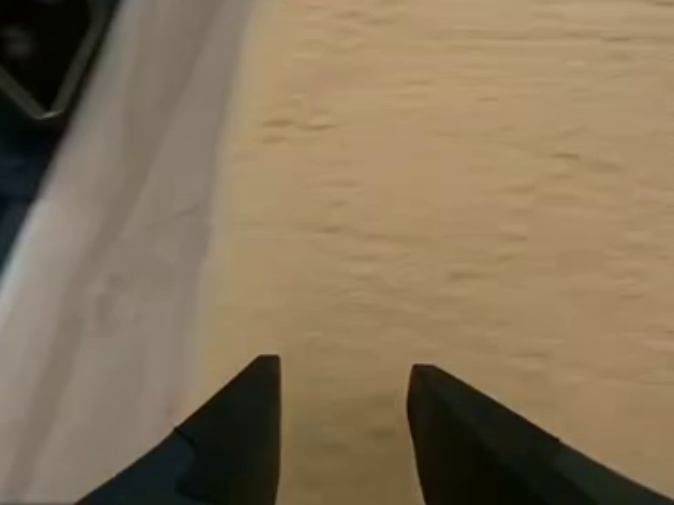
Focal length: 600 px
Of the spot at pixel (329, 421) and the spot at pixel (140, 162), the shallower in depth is the spot at pixel (329, 421).
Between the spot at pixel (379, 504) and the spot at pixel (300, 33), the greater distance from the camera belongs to the spot at pixel (300, 33).
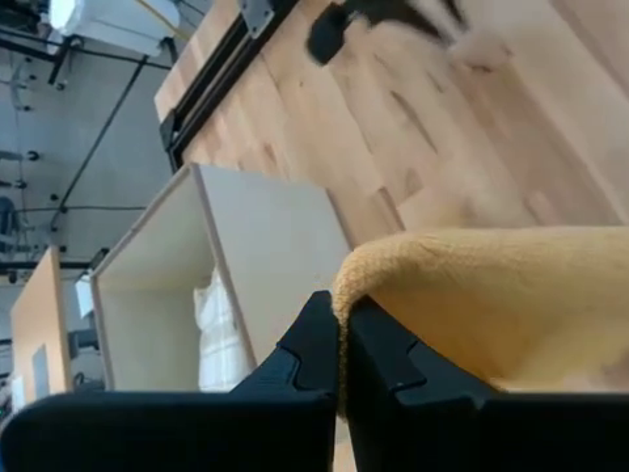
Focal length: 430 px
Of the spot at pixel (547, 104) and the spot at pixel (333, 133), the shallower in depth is the spot at pixel (547, 104).
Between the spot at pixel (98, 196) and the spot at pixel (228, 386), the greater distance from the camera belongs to the spot at pixel (98, 196).
